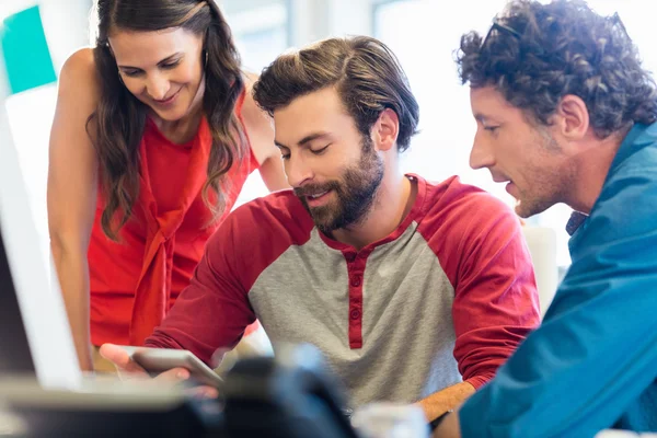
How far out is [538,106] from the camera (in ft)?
3.81

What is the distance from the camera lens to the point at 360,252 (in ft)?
5.17

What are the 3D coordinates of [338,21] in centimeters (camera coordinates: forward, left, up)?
(375, -5, 87)

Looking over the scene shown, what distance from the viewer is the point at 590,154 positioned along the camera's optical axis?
1160 mm

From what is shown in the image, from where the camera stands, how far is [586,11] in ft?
3.87

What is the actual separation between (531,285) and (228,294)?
1.86 feet

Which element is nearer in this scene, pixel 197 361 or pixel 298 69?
pixel 197 361

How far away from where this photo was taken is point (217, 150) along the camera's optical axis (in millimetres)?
1864

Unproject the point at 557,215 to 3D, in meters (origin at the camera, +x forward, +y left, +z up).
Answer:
(3.08, -0.83, 0.01)

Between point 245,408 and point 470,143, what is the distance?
296 centimetres

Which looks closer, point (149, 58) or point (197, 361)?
point (197, 361)

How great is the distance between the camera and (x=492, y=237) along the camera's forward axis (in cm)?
147

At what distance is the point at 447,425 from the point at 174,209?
39.2 inches

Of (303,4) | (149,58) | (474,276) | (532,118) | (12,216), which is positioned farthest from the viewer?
(303,4)

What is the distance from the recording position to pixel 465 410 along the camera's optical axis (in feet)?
3.28

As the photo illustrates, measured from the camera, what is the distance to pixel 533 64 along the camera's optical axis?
46.0 inches

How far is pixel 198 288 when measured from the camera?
1.64m

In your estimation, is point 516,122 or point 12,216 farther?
point 516,122

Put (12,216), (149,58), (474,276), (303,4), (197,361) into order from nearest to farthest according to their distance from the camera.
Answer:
(12,216) → (197,361) → (474,276) → (149,58) → (303,4)

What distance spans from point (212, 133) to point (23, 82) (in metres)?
0.80

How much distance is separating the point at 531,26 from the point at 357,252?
0.57m

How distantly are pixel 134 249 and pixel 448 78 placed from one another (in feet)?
6.09

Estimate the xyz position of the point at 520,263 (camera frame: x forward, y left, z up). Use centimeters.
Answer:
(145, -33, -8)
